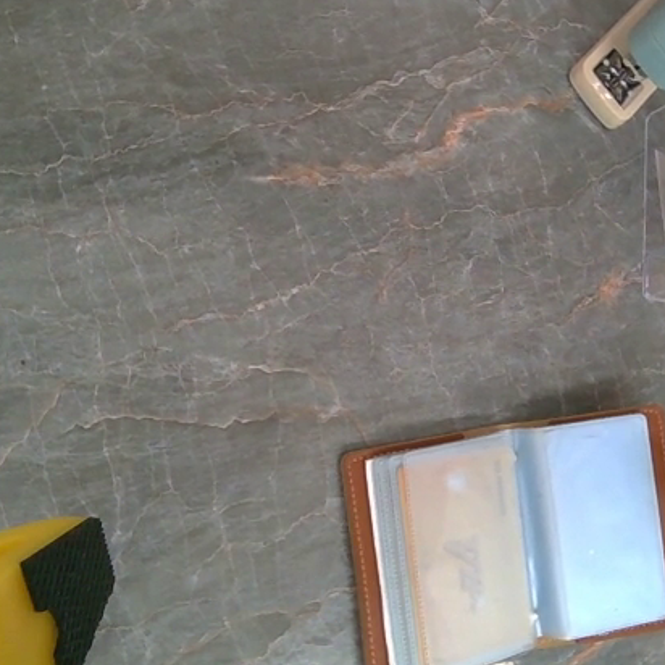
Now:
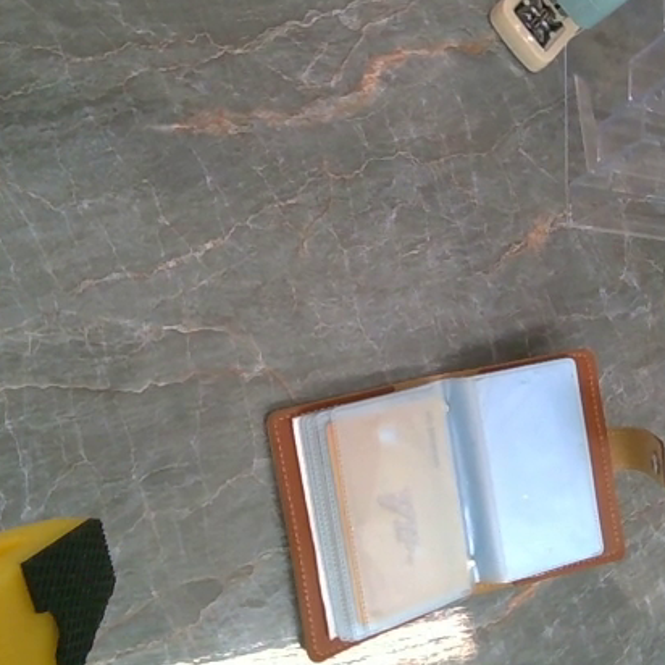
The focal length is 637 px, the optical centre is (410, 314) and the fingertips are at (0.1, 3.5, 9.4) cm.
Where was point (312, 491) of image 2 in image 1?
[381, 533]
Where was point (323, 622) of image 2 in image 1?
out of view
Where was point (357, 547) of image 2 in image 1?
[422, 592]
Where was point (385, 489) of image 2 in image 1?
[452, 536]
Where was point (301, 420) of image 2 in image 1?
[373, 462]
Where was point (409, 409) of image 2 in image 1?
[477, 457]
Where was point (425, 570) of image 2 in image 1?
[488, 620]
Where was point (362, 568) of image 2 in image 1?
[426, 614]
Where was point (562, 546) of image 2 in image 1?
[628, 606]
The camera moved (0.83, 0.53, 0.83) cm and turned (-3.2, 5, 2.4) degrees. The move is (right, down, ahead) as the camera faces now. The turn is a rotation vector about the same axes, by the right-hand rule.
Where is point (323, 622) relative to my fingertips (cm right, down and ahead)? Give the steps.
Same point in image 1: out of view, so can't triangulate
Depth ≈ 25.7 cm
Right of the camera = (x − centre x) × depth / focal length = (323 − 410) × 25.7 / 637 = -3.5 cm
Down from the camera = (y − centre y) × depth / focal length = (622 − 314) × 25.7 / 637 = 12.4 cm
From the fingertips = (right, down, depth) − fingertips = (-3.5, 12.4, 25.7) − (0.1, 3.5, 9.4) = (-3.6, 8.9, 16.3) cm
Is that point where the fingertips would close? no
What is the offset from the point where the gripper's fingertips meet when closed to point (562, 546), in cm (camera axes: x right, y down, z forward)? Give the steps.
Same point in image 1: (628, 606)
Lens distortion: small, but the shift is too small to rely on once the turn is undone
Depth ≈ 29.6 cm
Right of the camera = (x − centre x) × depth / focal length = (562 − 410) × 29.6 / 637 = 7.1 cm
Down from the camera = (y − centre y) × depth / focal length = (546 − 314) × 29.6 / 637 = 10.8 cm
From the fingertips = (right, down, depth) − fingertips = (7.1, 10.8, 29.6) − (0.1, 3.5, 9.4) = (7.0, 7.3, 20.2) cm
Is that point where the fingertips would close? no
